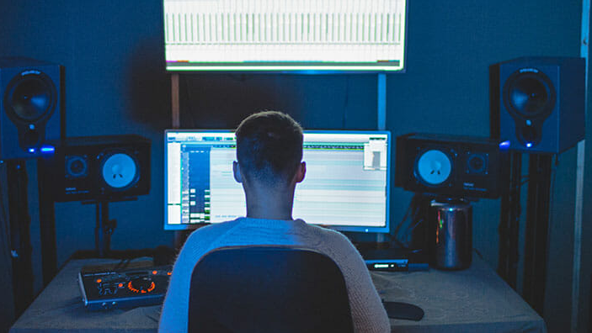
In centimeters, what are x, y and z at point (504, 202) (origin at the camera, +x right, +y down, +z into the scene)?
(92, 16, 262)

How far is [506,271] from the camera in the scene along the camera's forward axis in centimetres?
274

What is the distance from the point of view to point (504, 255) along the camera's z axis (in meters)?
2.72

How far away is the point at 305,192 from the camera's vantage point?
7.96ft

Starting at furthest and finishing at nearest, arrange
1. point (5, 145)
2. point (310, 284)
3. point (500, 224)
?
point (500, 224) > point (5, 145) > point (310, 284)

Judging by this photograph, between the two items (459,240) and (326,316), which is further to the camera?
(459,240)

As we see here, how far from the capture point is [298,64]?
2.46 m

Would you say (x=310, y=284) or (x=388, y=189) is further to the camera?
(x=388, y=189)

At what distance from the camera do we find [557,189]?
2.83m

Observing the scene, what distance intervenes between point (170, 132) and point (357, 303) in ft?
4.02

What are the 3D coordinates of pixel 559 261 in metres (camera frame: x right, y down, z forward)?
(1.28, 0.46, 2.89)

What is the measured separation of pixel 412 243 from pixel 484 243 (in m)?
0.47

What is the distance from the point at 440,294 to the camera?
2068 millimetres

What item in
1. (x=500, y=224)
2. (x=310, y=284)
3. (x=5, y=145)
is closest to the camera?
(x=310, y=284)

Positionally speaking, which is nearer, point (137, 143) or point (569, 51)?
point (137, 143)

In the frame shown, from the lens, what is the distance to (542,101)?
90.3 inches

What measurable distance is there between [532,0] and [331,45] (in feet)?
3.33

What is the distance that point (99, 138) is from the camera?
2.40 meters

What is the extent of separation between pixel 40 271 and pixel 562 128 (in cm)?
240

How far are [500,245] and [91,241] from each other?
1936mm

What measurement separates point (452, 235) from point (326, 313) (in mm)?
1196

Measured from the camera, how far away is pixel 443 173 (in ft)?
7.68

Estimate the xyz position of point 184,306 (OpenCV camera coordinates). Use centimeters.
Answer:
(-28, 35, 145)
